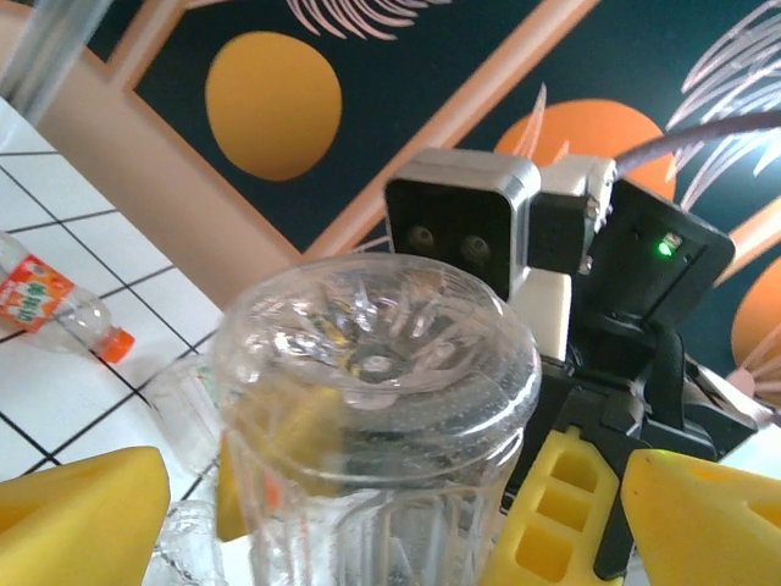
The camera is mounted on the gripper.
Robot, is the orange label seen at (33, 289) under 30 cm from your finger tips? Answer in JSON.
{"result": false}

